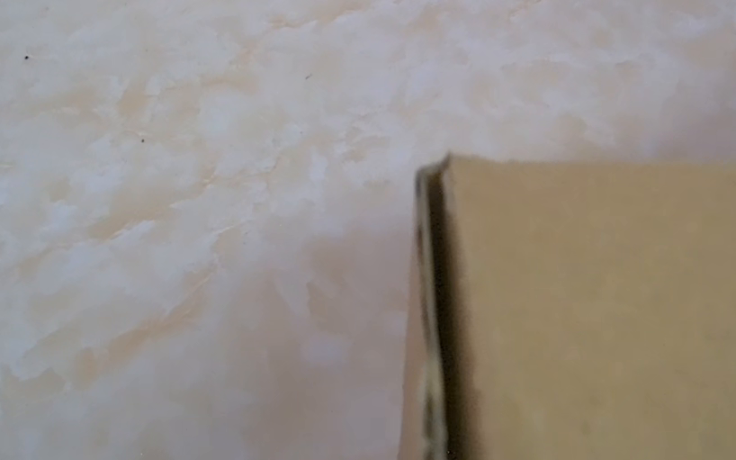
Input: How far away from the viewer does the point at (195, 277) sit?
[A] 0.164 m
[B] 0.363 m
[C] 0.244 m
[D] 0.540 m
Output: [C]
Input: What distance is the point at (251, 270) from the camera at?
[A] 0.111 m
[B] 0.244 m
[C] 0.051 m
Output: [B]
Input: The point at (331, 148) and the point at (291, 418): which of them is farther from the lens?
[A] the point at (331, 148)
[B] the point at (291, 418)
Output: [A]
Input: What's the camera's distance to the point at (5, 163)?
[A] 0.150 m
[B] 0.277 m
Output: [B]
Input: How far back from the lens is the point at (217, 242)?
[A] 0.460 m
[B] 0.251 m
Output: [B]
Input: Check: the point at (309, 428) nearer than 0.4 m to camera?
[A] No
[B] Yes
Output: [B]
